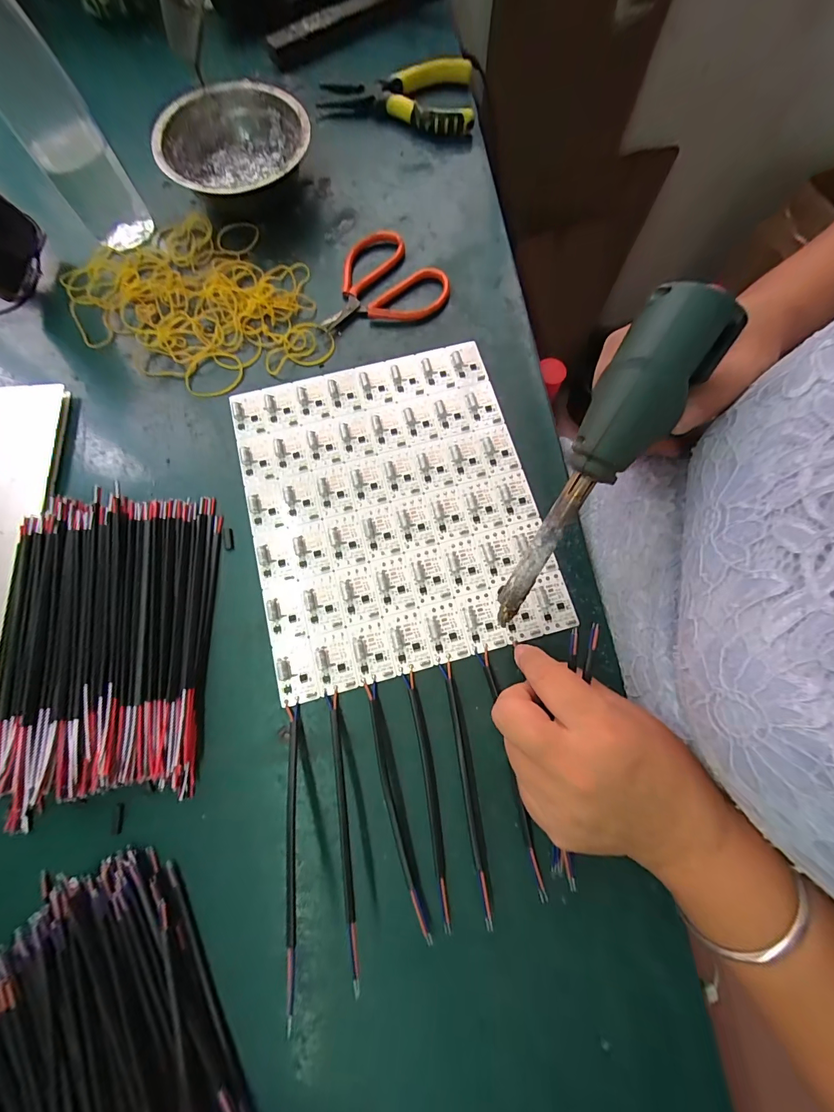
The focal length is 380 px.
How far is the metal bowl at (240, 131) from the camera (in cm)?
34.1
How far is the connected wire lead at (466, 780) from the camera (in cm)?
23.3
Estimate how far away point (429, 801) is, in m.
0.233
